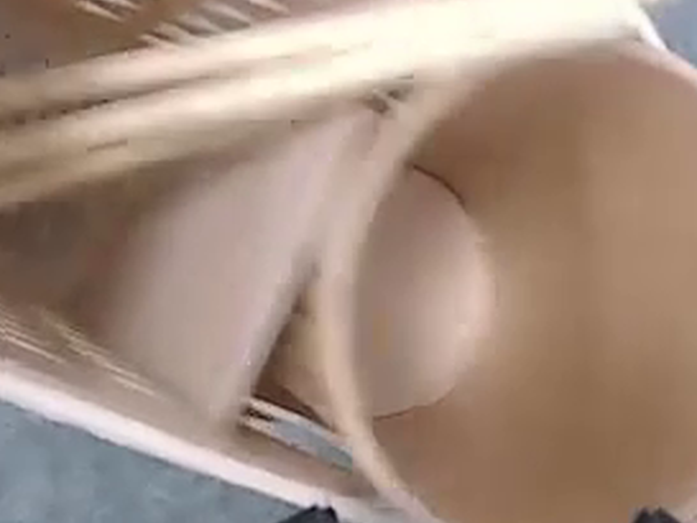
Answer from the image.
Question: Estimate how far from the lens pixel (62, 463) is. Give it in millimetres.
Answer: approx. 289 mm

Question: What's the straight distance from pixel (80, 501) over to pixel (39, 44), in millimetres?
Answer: approx. 111 mm

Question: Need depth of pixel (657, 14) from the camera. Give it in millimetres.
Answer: approx. 352 mm

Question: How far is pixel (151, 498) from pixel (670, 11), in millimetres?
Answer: approx. 210 mm

